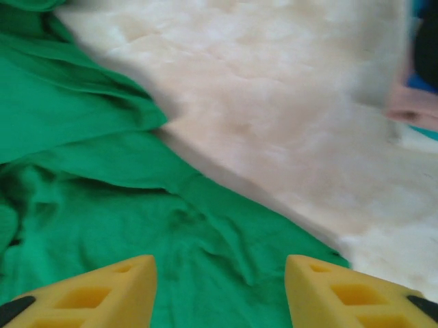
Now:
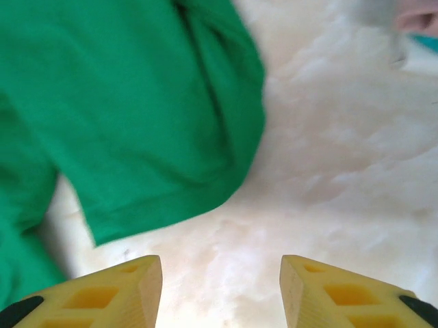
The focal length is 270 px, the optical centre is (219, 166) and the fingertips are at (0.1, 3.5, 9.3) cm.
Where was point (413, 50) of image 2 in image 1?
[404, 132]
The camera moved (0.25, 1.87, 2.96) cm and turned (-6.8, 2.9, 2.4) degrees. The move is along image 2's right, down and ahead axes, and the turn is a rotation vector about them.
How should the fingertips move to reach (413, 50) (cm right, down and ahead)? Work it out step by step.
Same point in image 1: (404, 132)
Lens distortion: small
Without the rotation = (404, 132) rotated by (6.8, -2.9, -2.4) degrees = (386, 93)
Parallax in y = 93 - 50 = 43 px
Pixels from centre = 93 - 166 = -73 px
Depth = (focal length * move down - pixels from centre * move ahead) / parallax = (270 * 1.87 - (-73) * 2.96) / 43 = (504.9 - (-216.08)) / 43 = 720.98 / 43 = 16.8 cm
Right of the camera ≈ 12.2 cm
Down from the camera ≈ -7.4 cm
Offset = (right, down, depth) - fingertips = (12.2, -7.4, 16.8) - (0.1, 3.5, 9.3) = (12.1, -10.9, 7.5) cm
Between the fingers? no
